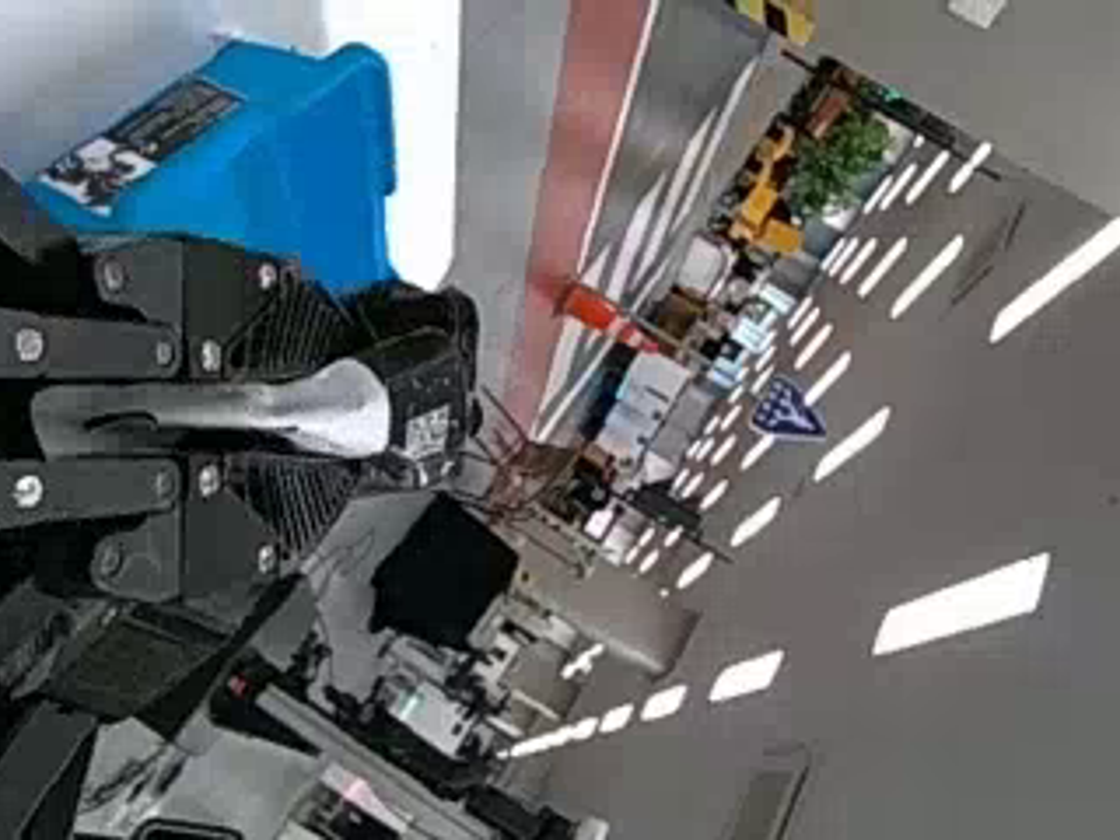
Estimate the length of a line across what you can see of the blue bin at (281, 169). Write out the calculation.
True size: about 17.2 cm
Edge pixels: (61, 161), (394, 171)
Size in pixels = sqrt((394 - 61)^2 + (171 - 161)^2) = 333 px
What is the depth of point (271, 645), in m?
2.437
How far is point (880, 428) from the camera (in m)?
5.570
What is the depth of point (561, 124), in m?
3.223
